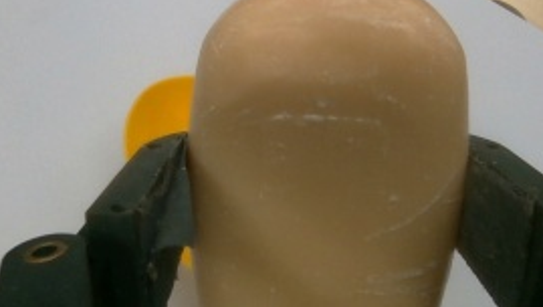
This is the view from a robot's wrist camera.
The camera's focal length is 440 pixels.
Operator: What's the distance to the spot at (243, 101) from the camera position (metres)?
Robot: roughly 0.077 metres
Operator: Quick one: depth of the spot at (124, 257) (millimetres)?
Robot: roughly 67 millimetres
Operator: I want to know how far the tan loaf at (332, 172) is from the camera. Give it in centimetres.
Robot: roughly 7.8 centimetres
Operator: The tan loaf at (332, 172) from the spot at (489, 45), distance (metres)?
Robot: roughly 0.251 metres
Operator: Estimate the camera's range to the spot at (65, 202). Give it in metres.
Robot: roughly 0.221 metres
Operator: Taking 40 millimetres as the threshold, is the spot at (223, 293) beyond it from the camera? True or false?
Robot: true
